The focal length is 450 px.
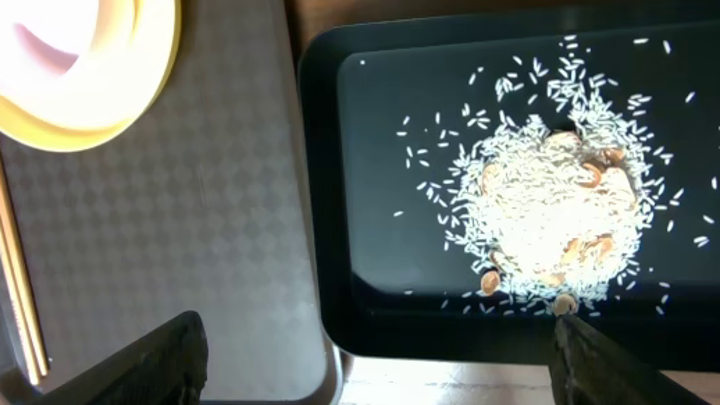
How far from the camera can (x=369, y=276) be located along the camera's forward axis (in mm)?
298

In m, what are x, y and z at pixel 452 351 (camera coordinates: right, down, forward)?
(0.056, 0.089, 0.271)

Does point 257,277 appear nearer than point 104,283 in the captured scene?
Yes

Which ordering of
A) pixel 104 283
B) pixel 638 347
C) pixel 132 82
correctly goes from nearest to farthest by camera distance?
pixel 638 347, pixel 132 82, pixel 104 283

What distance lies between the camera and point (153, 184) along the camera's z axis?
1.049ft

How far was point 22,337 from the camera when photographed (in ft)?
1.233

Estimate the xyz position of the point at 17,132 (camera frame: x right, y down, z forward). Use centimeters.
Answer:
(-23.6, -4.8, 31.4)

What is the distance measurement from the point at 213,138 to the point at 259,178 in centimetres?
4.1

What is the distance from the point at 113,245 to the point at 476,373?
0.275m

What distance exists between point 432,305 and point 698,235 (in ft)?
0.518

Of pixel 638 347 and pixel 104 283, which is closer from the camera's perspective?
pixel 638 347

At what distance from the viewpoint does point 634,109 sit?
0.788 ft

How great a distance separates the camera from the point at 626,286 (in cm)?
26.1

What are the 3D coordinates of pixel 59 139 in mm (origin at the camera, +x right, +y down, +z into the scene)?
(-208, -43, 313)

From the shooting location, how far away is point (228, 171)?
0.998 feet

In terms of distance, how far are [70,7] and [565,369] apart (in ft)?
1.136

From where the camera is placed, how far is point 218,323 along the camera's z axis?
332 millimetres

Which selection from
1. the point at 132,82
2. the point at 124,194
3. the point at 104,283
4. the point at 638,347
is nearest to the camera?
the point at 638,347

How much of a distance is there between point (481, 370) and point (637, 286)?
4.31 inches

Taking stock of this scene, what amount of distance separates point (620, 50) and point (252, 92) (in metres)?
0.216

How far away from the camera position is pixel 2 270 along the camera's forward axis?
36.5 cm

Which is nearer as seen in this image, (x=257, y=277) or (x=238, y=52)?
(x=238, y=52)

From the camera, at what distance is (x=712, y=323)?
0.839ft
